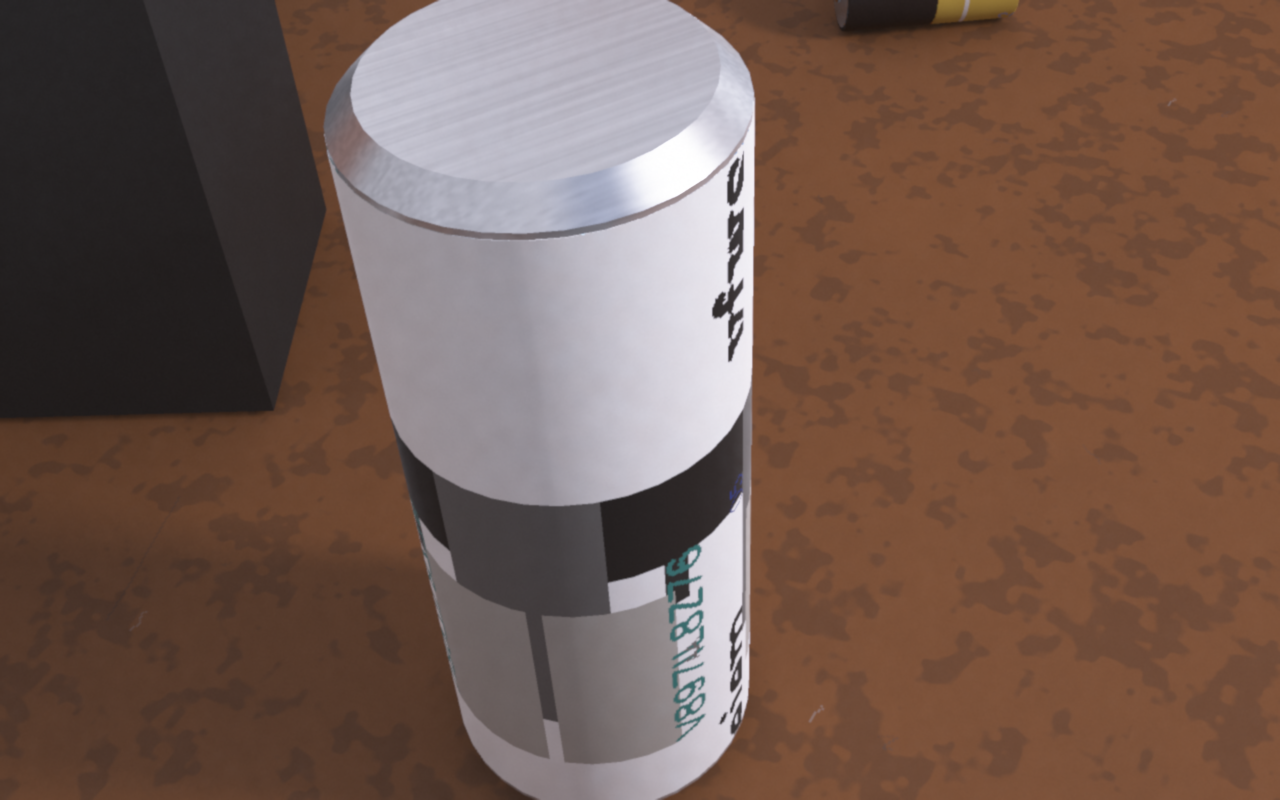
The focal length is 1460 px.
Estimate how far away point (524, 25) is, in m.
0.185
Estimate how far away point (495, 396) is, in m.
0.180
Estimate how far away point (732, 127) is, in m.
0.172
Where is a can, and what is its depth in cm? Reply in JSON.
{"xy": [567, 369], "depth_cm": 17.6}
